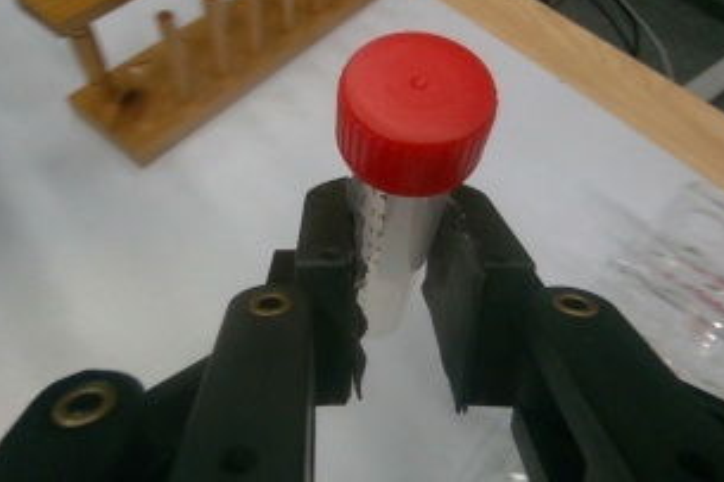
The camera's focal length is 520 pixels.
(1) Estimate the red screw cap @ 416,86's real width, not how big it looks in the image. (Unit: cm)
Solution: 1.6 centimetres
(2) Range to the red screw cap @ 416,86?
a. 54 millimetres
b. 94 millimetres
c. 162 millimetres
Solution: a
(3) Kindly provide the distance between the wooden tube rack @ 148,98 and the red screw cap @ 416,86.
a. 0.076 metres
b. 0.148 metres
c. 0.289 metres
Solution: c
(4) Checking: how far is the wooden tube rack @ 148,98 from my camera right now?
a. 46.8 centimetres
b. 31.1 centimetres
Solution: b
